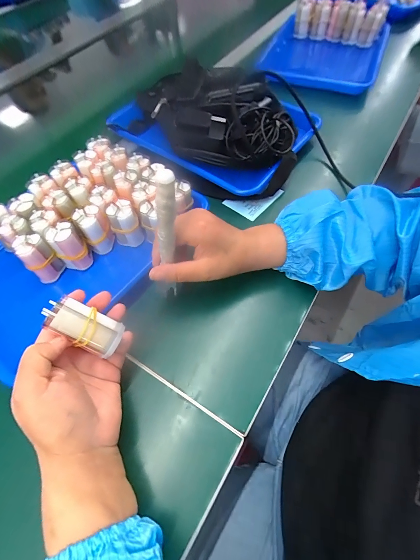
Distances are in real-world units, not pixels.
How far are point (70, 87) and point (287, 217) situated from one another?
64.37 inches

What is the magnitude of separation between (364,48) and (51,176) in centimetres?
78.4

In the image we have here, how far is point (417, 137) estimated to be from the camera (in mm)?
785

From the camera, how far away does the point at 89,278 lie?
410 mm

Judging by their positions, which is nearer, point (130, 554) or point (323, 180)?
point (130, 554)

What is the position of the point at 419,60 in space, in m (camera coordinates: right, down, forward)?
(0.523, -0.550, 0.701)

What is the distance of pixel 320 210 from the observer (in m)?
0.320

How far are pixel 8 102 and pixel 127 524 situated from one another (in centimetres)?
192.3

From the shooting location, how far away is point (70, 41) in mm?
1290

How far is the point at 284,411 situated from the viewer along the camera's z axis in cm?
41.7

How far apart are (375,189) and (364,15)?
24.25 inches

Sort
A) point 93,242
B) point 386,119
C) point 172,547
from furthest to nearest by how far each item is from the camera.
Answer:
point 386,119 → point 93,242 → point 172,547

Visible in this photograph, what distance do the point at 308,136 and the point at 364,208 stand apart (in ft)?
0.708

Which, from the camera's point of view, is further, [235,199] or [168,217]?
[235,199]

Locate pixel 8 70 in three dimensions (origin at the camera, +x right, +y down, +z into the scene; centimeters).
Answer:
(-96.1, -99.5, 133.6)

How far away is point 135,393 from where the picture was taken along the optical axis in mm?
308

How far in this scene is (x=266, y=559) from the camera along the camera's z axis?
0.330m

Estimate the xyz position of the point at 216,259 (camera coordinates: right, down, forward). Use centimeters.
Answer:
(0.7, -2.2, 30.1)

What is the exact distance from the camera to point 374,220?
0.335 meters

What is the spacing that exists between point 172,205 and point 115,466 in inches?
8.93

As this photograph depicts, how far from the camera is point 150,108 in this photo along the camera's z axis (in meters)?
0.529

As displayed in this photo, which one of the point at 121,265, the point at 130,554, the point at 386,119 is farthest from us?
the point at 386,119

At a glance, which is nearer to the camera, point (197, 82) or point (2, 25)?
point (197, 82)
